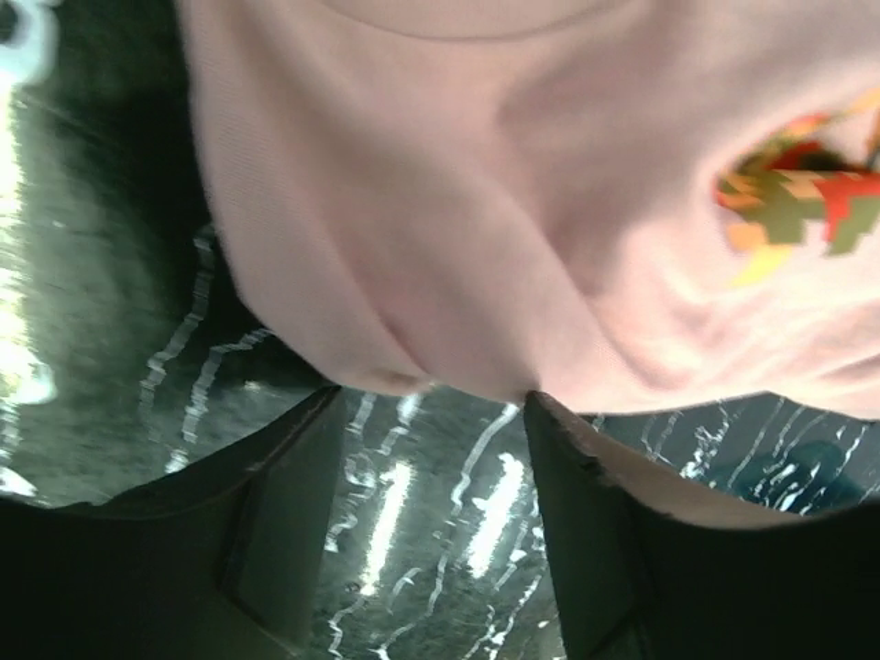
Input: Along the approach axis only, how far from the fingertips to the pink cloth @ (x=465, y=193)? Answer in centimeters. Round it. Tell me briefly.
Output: 2 cm from the fingertips.
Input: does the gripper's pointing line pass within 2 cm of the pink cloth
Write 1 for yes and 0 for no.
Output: 0
